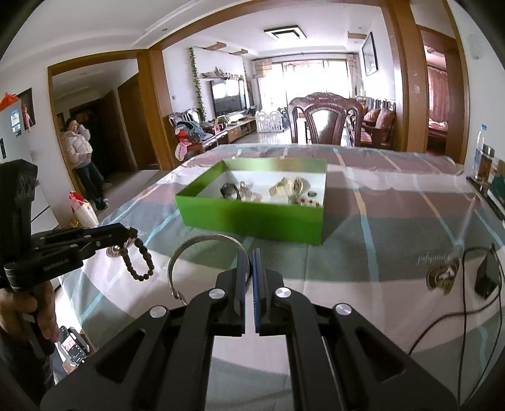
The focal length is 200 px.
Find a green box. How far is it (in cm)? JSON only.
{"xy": [260, 220], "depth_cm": 30.9}
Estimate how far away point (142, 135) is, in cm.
332.9
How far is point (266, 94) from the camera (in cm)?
536.3
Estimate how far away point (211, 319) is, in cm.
6.7
